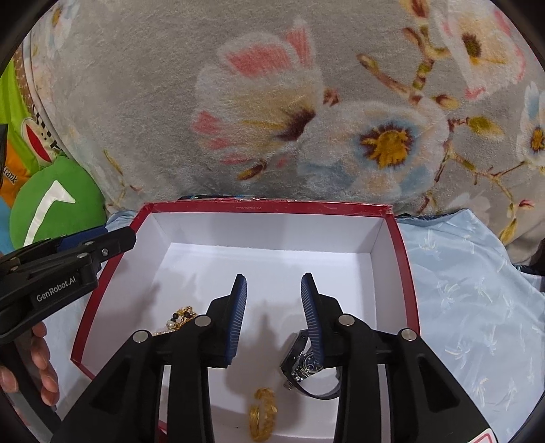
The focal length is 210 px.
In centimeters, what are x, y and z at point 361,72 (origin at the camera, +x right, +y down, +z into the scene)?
(9.3, -16.7, 16.5)

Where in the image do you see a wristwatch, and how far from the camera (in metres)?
(301, 361), 0.165 metres

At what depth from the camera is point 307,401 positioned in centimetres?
16.3

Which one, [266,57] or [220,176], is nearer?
[266,57]

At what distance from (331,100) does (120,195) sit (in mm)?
474

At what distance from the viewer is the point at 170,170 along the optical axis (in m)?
0.330

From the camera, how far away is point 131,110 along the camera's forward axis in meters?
0.230

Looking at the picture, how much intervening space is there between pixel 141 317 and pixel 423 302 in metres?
0.392

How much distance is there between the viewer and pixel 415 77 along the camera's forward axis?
144mm

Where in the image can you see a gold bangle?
(266, 421)

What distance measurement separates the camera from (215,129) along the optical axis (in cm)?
25.2

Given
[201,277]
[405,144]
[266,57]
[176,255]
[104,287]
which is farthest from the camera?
[176,255]

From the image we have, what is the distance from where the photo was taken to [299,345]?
6.80 inches

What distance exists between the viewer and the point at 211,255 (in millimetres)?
303

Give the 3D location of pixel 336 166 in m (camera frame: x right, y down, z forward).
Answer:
(0.087, -0.087, 0.275)

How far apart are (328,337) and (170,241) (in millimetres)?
321

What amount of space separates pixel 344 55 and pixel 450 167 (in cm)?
22.0

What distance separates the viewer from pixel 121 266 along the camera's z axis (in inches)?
8.71

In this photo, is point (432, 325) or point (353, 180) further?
point (353, 180)
